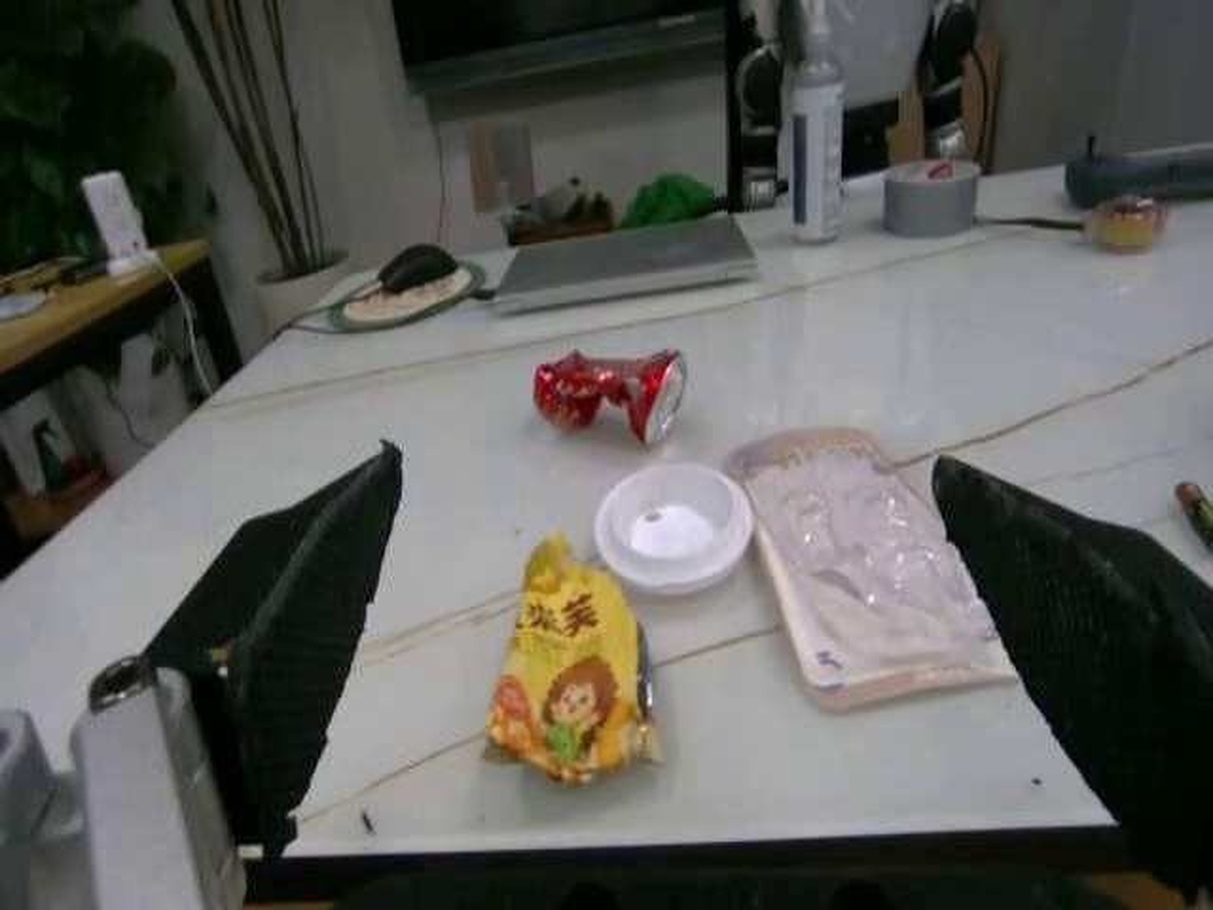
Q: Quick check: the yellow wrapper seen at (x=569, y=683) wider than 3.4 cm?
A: yes
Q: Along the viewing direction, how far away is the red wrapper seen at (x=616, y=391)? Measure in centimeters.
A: The red wrapper seen at (x=616, y=391) sits about 46.1 cm away.
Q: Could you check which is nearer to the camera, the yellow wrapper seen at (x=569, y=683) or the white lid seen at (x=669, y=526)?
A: The yellow wrapper, I think.
